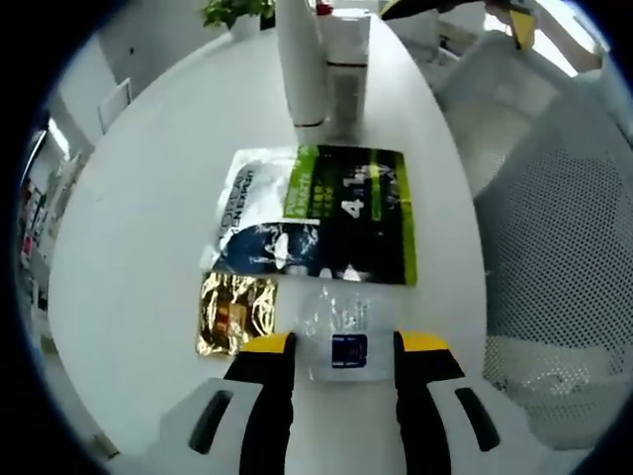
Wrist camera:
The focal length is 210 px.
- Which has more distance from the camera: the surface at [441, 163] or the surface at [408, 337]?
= surface at [441, 163]
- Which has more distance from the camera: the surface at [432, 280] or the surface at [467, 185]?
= surface at [467, 185]
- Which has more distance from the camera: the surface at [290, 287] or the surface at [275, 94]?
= surface at [275, 94]
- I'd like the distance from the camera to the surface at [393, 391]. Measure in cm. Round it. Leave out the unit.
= 11
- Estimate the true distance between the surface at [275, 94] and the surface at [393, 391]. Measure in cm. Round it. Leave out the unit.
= 33
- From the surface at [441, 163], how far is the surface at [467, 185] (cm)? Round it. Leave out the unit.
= 3
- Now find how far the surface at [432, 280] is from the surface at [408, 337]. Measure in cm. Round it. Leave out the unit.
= 6
